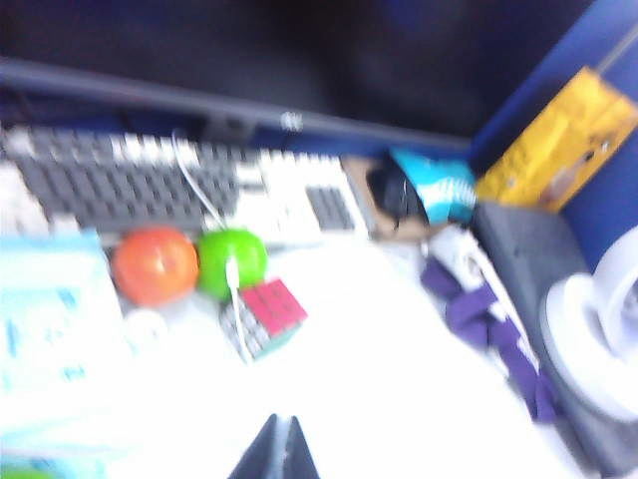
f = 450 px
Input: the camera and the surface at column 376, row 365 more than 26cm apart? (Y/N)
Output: Y
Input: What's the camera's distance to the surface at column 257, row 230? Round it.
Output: 54cm
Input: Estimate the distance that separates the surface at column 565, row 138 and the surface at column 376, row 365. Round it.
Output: 52cm
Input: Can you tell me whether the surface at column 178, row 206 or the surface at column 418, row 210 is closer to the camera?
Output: the surface at column 178, row 206
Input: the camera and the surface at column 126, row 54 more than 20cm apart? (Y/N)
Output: Y
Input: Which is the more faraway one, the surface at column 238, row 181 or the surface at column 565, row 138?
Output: the surface at column 565, row 138
